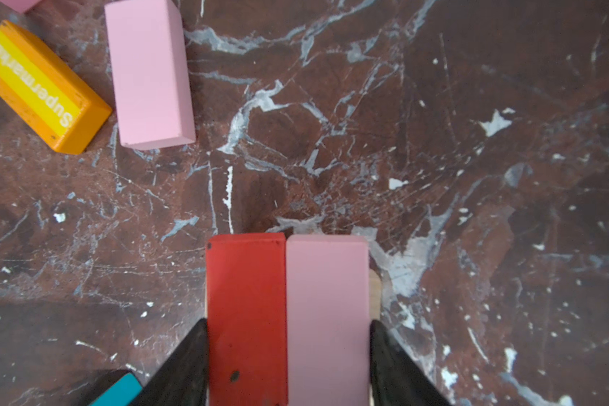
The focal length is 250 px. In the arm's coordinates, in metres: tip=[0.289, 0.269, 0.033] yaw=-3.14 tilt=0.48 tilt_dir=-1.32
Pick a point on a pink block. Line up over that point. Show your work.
Pink block: pixel (326, 310)
Going straight down, the gripper lands at: (283, 330)
Offset right in the image ≈ 0.016 m
Offset up in the image ≈ 0.010 m
Image right, in the arm's axes = (cos(yaw), sin(yaw)) = (cos(-3.14), sin(-3.14)) = (-1.000, -0.002)
Image up, in the arm's axes = (-sin(yaw), cos(yaw)) = (0.002, -1.000)
Move = offset right * image right + offset up * image up = 0.016 * (-1.000, -0.002) + 0.010 * (0.002, -1.000) = (-0.016, -0.010) m
New position = tip + move = (0.289, 0.269) + (-0.016, -0.010) = (0.273, 0.259) m
Distance to move = sqrt((-0.016)^2 + (-0.010)^2) = 0.019 m
Already lined up (within 0.02 m)? 0.019 < 0.02, so yes
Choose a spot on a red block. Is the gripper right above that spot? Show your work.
Red block: pixel (246, 310)
Going straight down, the gripper lands at: (283, 330)
Offset right in the image ≈ -0.013 m
Offset up in the image ≈ 0.009 m
Image right, in the arm's axes = (cos(yaw), sin(yaw)) = (cos(-3.14), sin(-3.14)) = (-1.000, -0.002)
Image up, in the arm's axes = (-sin(yaw), cos(yaw)) = (0.002, -1.000)
Move = offset right * image right + offset up * image up = -0.013 * (-1.000, -0.002) + 0.009 * (0.002, -1.000) = (0.013, -0.009) m
New position = tip + move = (0.289, 0.269) + (0.013, -0.009) = (0.302, 0.260) m
Distance to move = sqrt(0.013^2 + (-0.009)^2) = 0.016 m
Lined up (within 0.02 m)? 0.016 < 0.02, so yes
